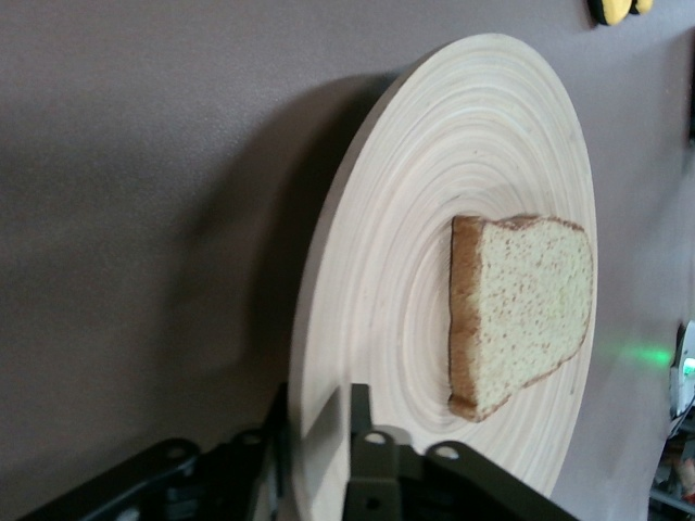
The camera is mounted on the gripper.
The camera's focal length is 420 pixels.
distance from camera to the bread at [526, 309] (inches)? Answer: ~10.3 inches.
Compute the depth of the plate at [402, 272] in camera coordinates. Answer in inches. Answer: ~7.8 inches.
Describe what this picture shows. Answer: A black gripper is at the edge of a round, pale plate with a ringed pattern, which holds a slice of bread above a grey surface.
How far is the spot at [206, 91] located from the plate at [402, 272] (inches)? Answer: ~4.4 inches.
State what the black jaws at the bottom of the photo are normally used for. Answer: Gripping and holding objects
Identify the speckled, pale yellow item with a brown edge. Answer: It is a slice of bread.
